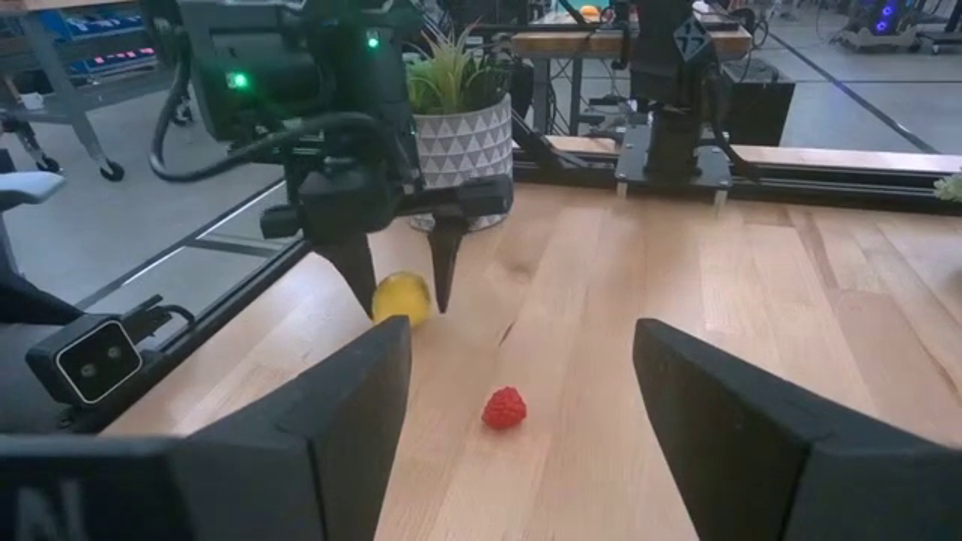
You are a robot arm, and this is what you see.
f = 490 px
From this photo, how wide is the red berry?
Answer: About 2.7 centimeters
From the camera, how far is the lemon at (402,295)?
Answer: About 36.5 centimeters
